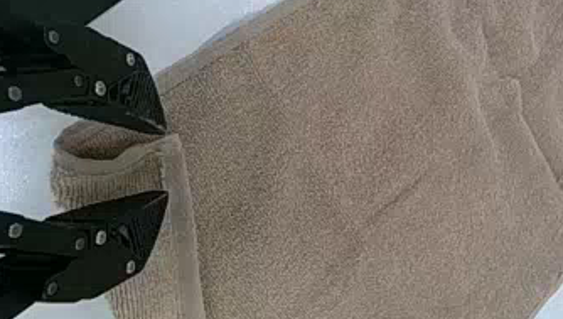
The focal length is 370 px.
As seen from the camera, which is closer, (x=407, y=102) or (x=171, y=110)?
(x=171, y=110)

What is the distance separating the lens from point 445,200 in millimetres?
277

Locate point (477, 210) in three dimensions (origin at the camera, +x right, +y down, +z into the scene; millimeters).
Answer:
(158, 41, 288)

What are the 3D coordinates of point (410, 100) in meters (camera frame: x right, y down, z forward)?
(0.095, -0.044, 0.267)

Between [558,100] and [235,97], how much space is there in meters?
0.297

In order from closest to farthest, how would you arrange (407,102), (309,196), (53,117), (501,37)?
(53,117) → (309,196) → (407,102) → (501,37)

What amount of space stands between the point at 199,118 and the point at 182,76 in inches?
1.05

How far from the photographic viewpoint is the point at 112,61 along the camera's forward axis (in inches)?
5.95

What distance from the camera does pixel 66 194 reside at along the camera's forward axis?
0.193 meters

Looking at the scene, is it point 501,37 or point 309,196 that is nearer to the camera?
point 309,196

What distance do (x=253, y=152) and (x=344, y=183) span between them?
6.7 centimetres

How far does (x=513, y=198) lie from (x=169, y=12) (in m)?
0.300

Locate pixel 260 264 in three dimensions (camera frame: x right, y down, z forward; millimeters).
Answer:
(-13, 65, 229)

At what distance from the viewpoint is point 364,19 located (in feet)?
0.845

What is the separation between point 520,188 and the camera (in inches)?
11.98

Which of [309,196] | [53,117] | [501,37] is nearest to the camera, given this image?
[53,117]

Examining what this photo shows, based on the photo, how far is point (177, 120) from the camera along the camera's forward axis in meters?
0.216

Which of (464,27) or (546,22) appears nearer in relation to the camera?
(464,27)

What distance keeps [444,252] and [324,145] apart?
12.9 cm

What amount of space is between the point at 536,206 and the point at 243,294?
0.866 feet

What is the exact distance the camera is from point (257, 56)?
23.2 cm

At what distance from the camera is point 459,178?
0.923 feet

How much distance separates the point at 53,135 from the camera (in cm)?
19.7
